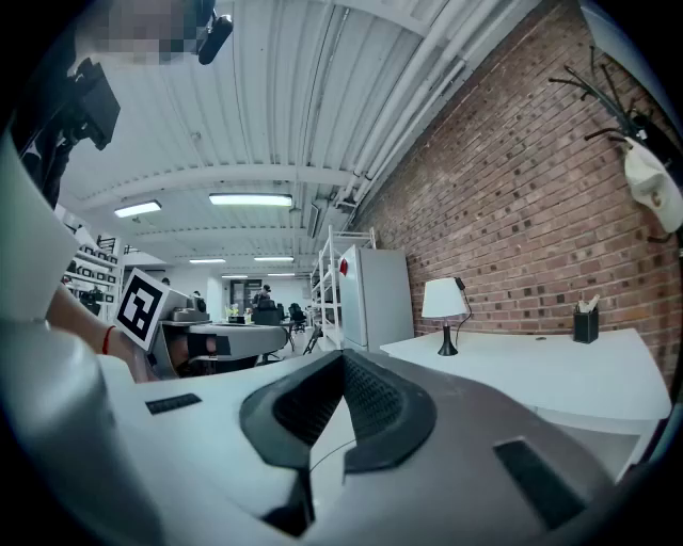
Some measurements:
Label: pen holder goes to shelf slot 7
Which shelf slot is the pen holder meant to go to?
Slot 7

How far is the surface at (311, 181) from me, looking through this camera? Give it in metres. Roughly is fine.
roughly 2.1 m

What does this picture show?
A wide-angle view over a gripper's dark jaws shows a bright indoor workspace with a brick wall, white tables and shelving.

For the surface at (375, 206) and the surface at (342, 261), how much farther from the camera is the first? Give it in metres. Roughly is fine.
roughly 0.7 m

Which of the surface at (477, 265) and the surface at (409, 138) is at the greater distance from the camera?
the surface at (409, 138)

What's the distance to the lamp near (445, 310) from the camera position? Give it in metres. Roughly is fine.
roughly 0.6 m

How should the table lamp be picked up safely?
Grip it by its dark stand rather than the shade, and keep its cord from snagging.

